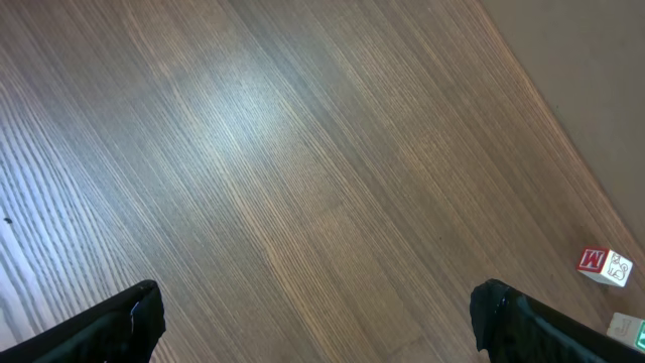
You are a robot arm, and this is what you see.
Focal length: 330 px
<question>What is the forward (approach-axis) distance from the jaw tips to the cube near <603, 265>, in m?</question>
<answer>0.203 metres</answer>
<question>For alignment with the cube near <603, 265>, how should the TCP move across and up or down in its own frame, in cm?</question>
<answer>30.0 centimetres to the right and 16.1 centimetres down</answer>
